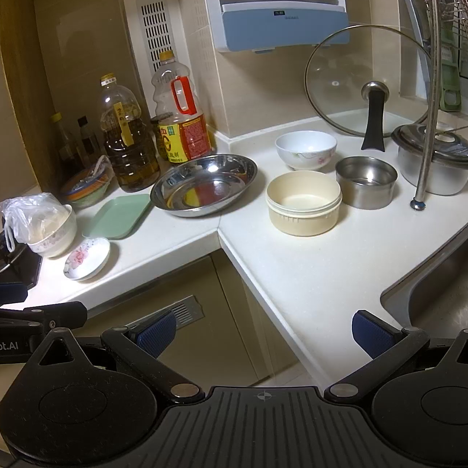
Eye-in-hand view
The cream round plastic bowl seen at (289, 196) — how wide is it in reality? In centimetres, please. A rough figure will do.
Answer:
11 cm
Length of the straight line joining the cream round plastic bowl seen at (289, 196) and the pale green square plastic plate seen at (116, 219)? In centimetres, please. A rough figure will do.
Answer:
36 cm
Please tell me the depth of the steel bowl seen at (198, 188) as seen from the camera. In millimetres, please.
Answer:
547 mm
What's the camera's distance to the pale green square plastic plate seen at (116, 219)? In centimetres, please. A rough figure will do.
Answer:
51 cm
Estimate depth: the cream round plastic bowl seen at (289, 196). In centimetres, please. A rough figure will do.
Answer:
47 cm
